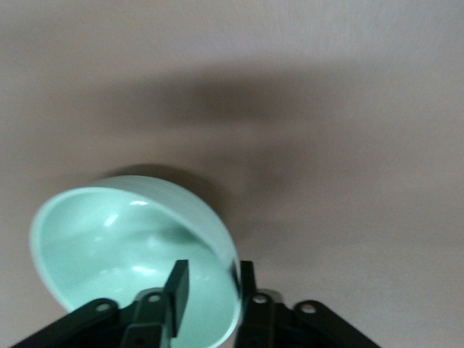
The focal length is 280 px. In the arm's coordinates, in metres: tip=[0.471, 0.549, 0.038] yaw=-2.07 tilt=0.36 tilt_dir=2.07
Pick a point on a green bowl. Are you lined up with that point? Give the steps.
Green bowl: pixel (109, 238)
Going straight down, the gripper lands at: (229, 234)
Offset right in the image ≈ -0.076 m
Offset up in the image ≈ 0.006 m
Image right, in the arm's axes = (cos(yaw), sin(yaw)) = (cos(-2.07), sin(-2.07)) = (-0.479, -0.878)
Image up, in the arm's axes = (-sin(yaw), cos(yaw)) = (0.878, -0.479)
Move = offset right × image right + offset up × image up = -0.076 × (-0.479, -0.878) + 0.006 × (0.878, -0.479) = (0.042, 0.064) m
New position = tip + move = (0.471, 0.549) + (0.042, 0.064) = (0.513, 0.613) m
Distance to move = √(0.042² + 0.064²) = 0.077 m
Lined up (within 0.02 m)? 0.077 ≥ 0.02, so no
